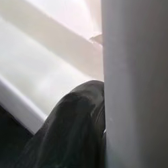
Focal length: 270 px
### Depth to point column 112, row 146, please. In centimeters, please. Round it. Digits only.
6

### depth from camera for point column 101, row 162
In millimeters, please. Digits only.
71

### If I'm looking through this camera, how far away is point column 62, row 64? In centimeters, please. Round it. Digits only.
19

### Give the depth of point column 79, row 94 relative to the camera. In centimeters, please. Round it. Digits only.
7

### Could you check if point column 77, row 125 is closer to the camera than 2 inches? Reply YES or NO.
NO

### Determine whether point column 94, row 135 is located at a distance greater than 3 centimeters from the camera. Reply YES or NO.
YES

